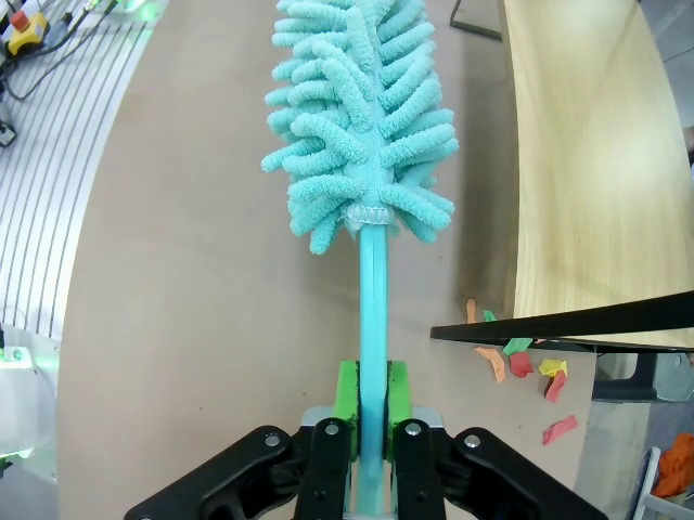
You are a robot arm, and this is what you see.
(1) Has the board near <586, 163> got more than 20 inches of space between it and the camera?
(A) Yes
(B) No
Solution: (B) No
(2) Okay, the point at <644, 482> versus the point at <98, 234>: which one's closer to the camera?
(A) the point at <98, 234>
(B) the point at <644, 482>
Solution: (A) the point at <98, 234>
(3) camera to the point at <568, 174> longer than camera to the point at <301, 270>?
(A) No
(B) Yes
Solution: (A) No
(4) Not the pixel distance, the real one: how far is the board near <586, 163> from the point at <568, 174>?
(A) 1.4 inches
(B) 0.9 inches
Solution: (B) 0.9 inches
(5) Depth check: which is nearer the camera, the point at <97, 70> or the point at <406, 470>?
(A) the point at <97, 70>
(B) the point at <406, 470>
Solution: (B) the point at <406, 470>
(6) Distance from the point at <301, 270> to the point at <406, 470>?
(A) 11.7 inches
(B) 6.9 inches
Solution: (A) 11.7 inches
(7) How far does the point at <219, 88> lie from the point of view of this shot?
(A) 47.0 inches
(B) 15.8 inches
(C) 27.3 inches
(D) 80.9 inches
Solution: (B) 15.8 inches
(8) Q: distance between the point at <97, 70> and the point at <644, 482>?
(A) 47.3 inches
(B) 89.4 inches
(C) 25.0 inches
(D) 169.1 inches
Solution: (B) 89.4 inches
